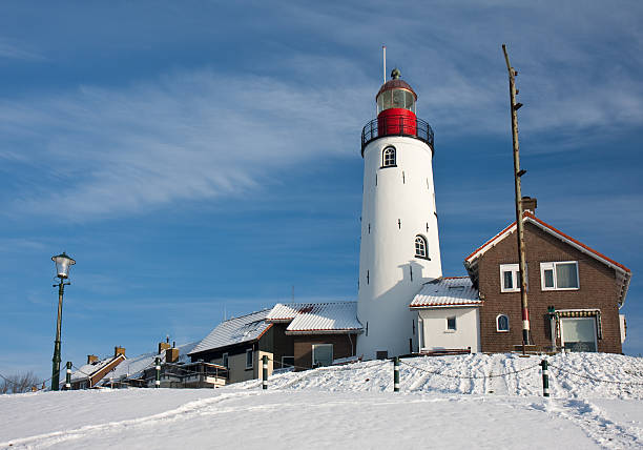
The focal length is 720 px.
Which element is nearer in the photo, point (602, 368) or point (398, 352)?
point (602, 368)

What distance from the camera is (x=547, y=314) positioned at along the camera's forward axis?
34188 mm

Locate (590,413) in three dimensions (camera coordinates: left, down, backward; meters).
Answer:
(-5.37, 3.76, -14.30)

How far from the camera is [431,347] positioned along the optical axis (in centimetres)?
3600

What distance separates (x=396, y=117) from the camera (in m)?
42.9

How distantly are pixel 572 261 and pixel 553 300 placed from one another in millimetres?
2098

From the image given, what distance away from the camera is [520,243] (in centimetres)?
3166

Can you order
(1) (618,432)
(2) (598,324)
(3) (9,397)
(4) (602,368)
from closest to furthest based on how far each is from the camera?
(1) (618,432) → (3) (9,397) → (4) (602,368) → (2) (598,324)

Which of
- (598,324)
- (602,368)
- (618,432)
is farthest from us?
(598,324)

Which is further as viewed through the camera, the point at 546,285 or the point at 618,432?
the point at 546,285

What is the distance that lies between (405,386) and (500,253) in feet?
43.2

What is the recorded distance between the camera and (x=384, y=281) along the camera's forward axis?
4025 centimetres

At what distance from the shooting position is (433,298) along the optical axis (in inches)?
1460

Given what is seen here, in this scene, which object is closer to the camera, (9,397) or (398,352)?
(9,397)

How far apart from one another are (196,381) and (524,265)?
59.1 ft

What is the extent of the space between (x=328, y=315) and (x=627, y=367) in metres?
19.4

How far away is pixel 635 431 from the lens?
40.7 ft

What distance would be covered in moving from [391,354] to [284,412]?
2471cm

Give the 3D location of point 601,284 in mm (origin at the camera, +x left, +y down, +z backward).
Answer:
(-13245, 2808, -33969)

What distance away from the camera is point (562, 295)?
3441 cm

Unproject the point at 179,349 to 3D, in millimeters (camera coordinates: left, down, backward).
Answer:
(10972, 9595, -55344)

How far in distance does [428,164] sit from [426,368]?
17429 mm

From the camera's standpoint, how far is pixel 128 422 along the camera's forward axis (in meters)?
14.1
